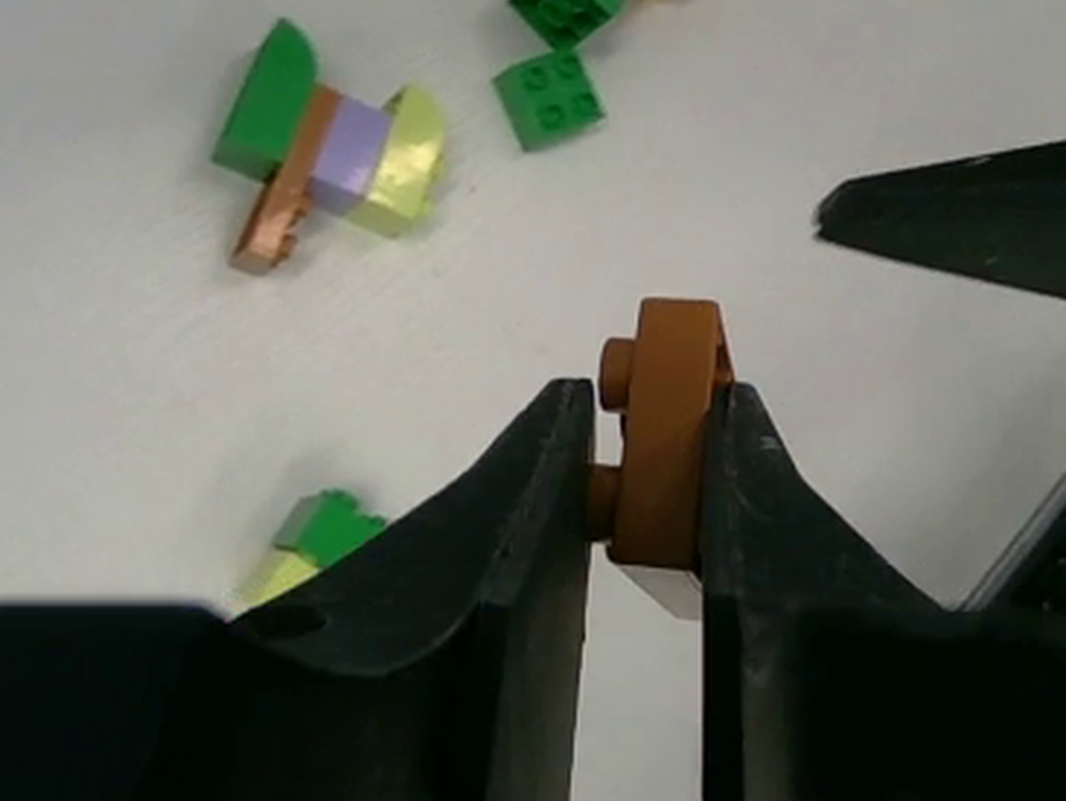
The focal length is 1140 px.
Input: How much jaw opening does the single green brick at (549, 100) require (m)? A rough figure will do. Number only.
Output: 0.03
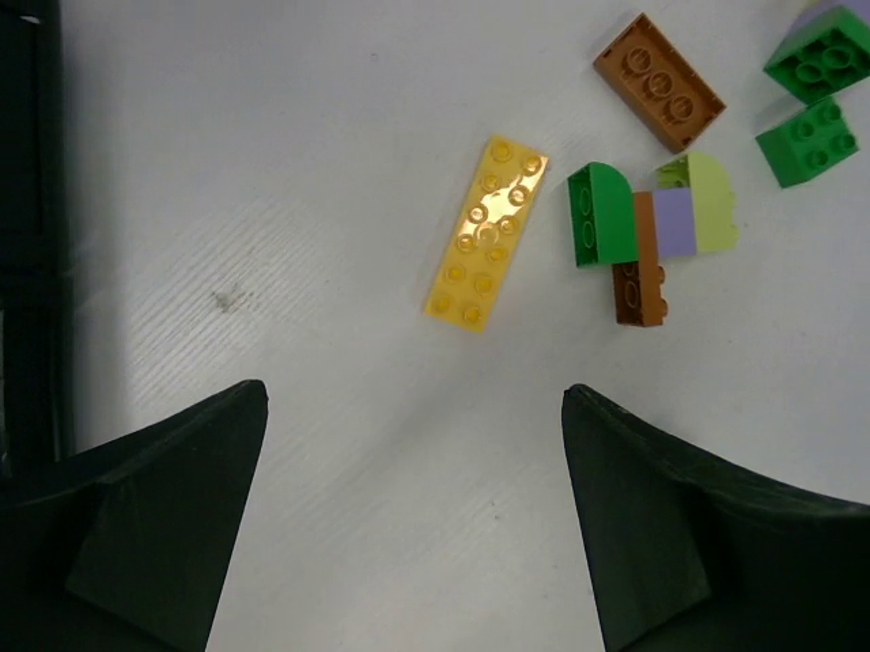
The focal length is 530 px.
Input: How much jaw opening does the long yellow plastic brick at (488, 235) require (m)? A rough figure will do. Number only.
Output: 0.03
